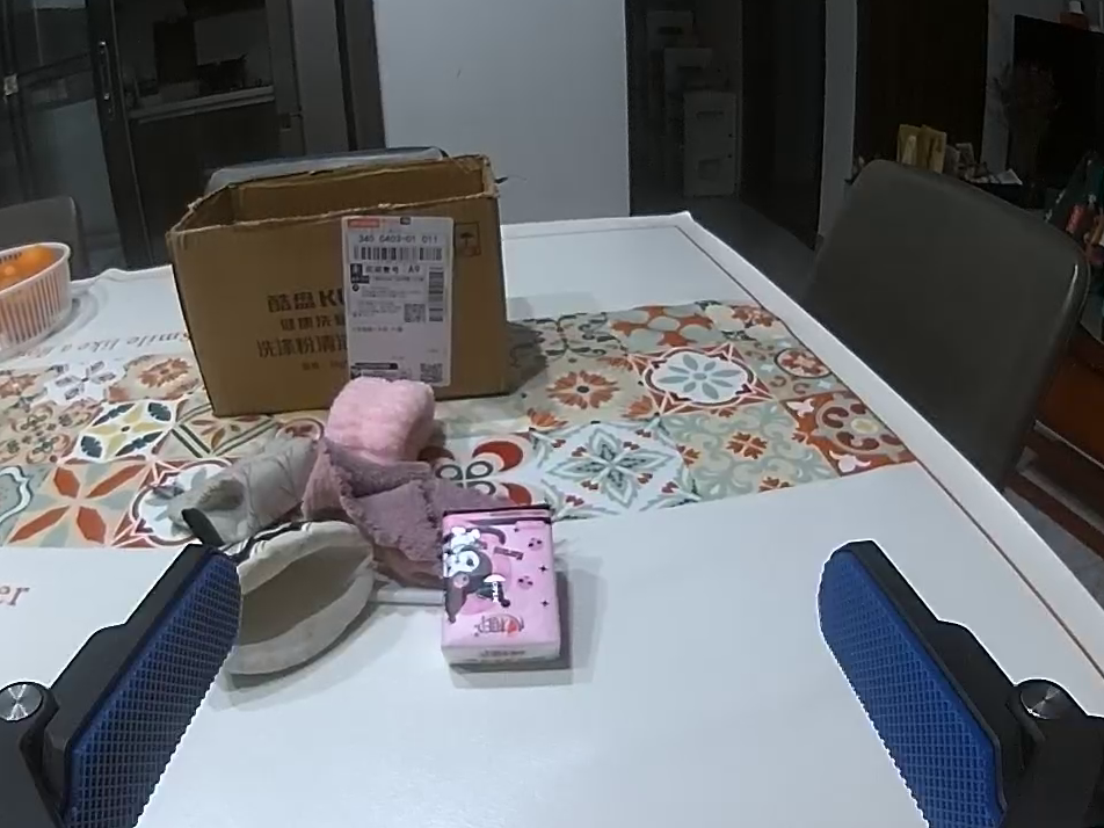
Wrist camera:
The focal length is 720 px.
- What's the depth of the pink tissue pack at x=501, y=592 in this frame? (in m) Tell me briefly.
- Around 0.298 m.
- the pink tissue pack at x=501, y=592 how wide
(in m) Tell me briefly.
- Somewhere near 0.050 m.
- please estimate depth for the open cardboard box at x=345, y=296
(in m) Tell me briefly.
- About 0.472 m from the camera.
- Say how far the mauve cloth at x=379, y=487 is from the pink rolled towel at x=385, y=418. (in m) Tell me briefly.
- approx 0.053 m
